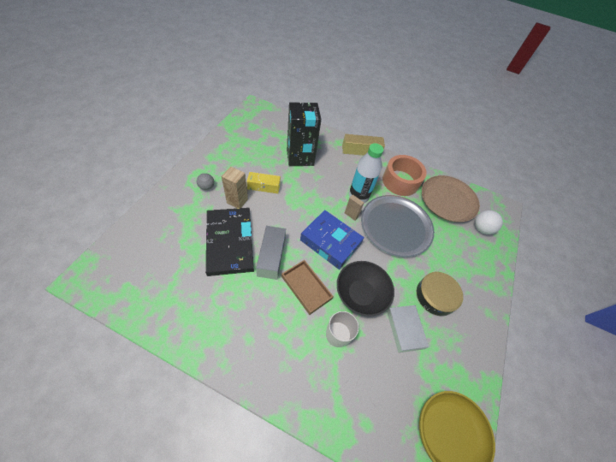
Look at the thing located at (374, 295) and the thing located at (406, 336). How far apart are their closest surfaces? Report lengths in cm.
0.9
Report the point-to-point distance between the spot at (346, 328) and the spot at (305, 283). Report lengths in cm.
11.9
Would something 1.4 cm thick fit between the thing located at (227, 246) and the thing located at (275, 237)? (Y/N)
N
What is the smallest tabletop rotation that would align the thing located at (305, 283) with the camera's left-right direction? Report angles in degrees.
53
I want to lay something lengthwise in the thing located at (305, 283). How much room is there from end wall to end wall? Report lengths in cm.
9.2
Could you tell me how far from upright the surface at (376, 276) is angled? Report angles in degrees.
46
